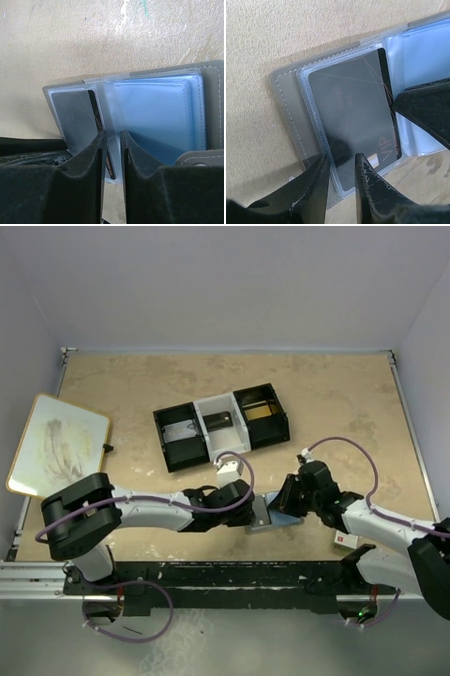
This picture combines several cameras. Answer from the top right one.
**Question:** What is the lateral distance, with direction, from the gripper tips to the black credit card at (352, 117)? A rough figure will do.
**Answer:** 7mm to the right

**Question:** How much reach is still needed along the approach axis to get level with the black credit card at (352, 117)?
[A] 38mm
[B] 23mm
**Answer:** B

